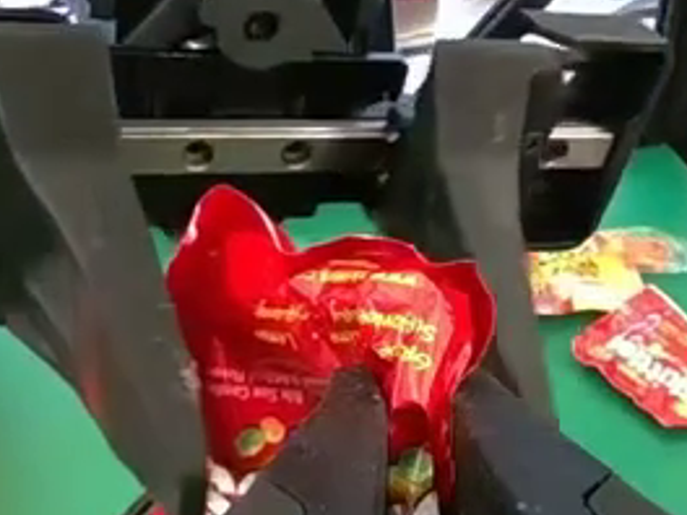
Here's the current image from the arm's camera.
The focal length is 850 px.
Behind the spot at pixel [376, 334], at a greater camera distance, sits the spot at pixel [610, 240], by 43.4 cm.
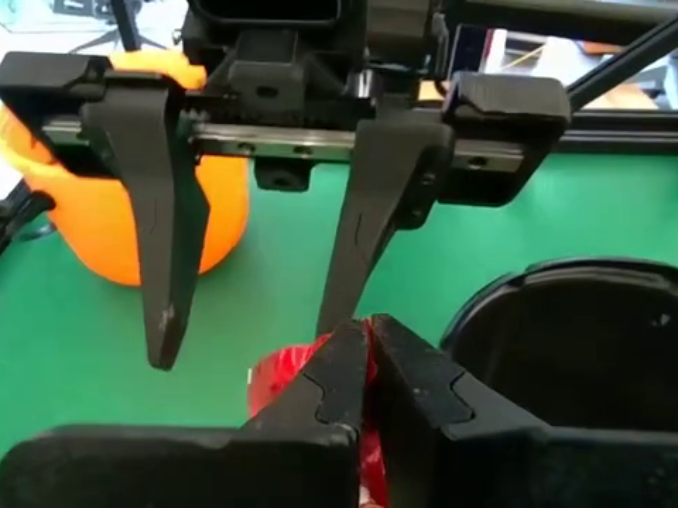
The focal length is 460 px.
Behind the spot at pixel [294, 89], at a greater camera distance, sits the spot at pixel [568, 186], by 33.3 cm.
